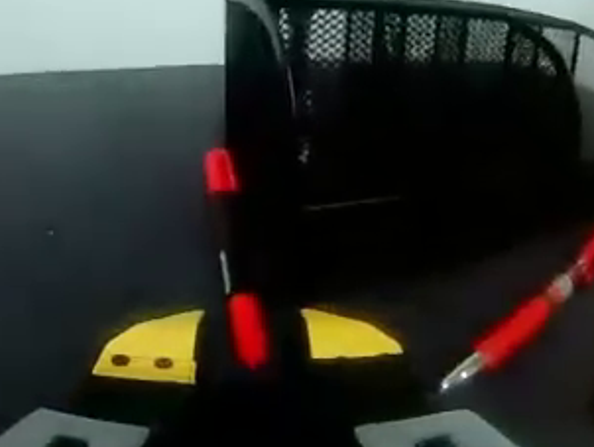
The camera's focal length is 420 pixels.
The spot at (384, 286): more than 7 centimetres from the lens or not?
Yes.
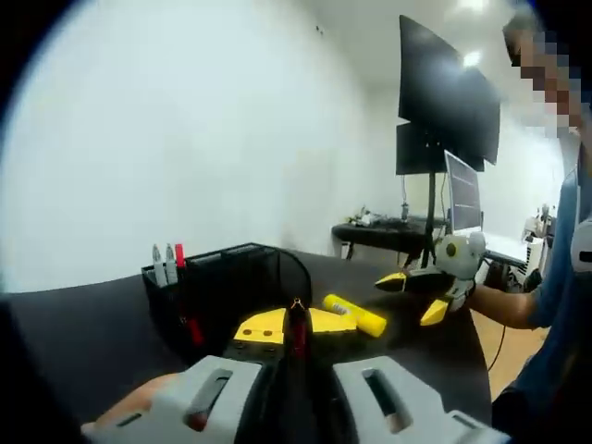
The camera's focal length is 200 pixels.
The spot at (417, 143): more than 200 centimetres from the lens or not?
No.
